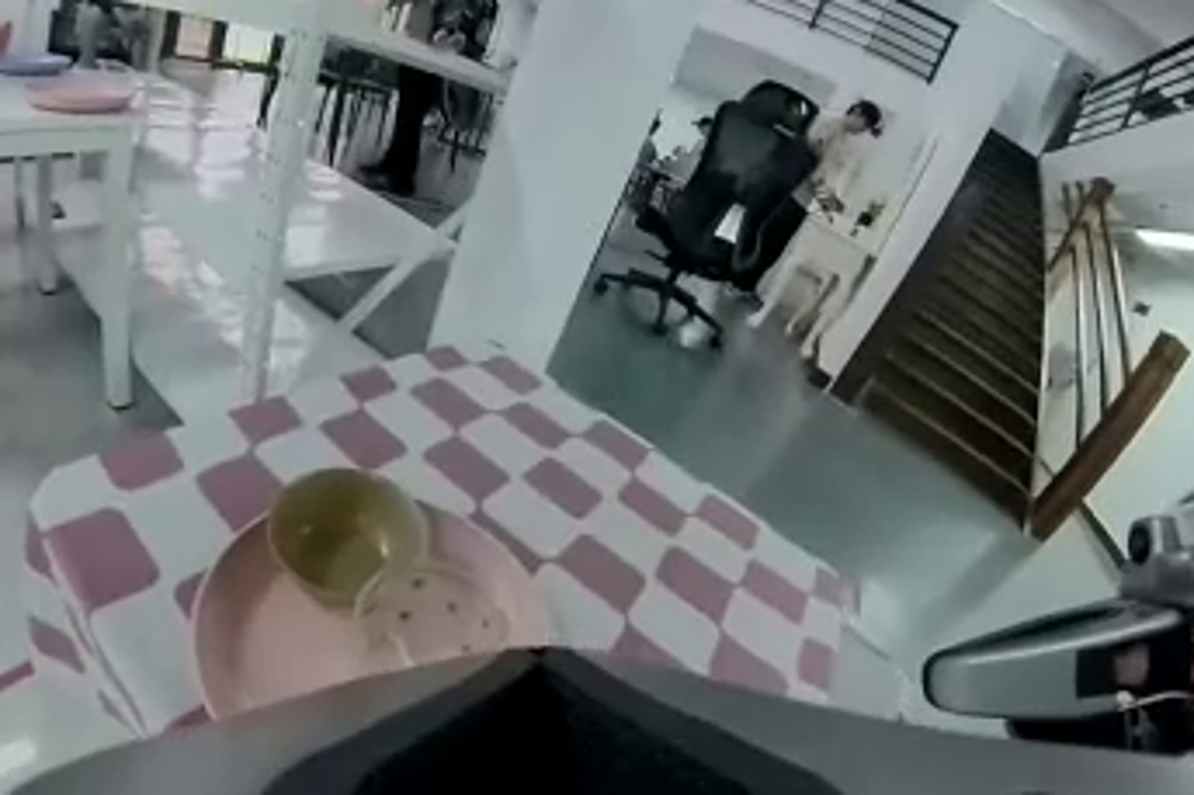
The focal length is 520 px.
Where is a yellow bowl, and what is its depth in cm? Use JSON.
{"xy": [341, 525], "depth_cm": 40.4}
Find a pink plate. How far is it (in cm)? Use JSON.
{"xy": [265, 643], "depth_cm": 31.2}
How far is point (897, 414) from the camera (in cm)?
243.6
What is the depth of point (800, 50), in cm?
485.4
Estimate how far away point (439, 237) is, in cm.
111.0
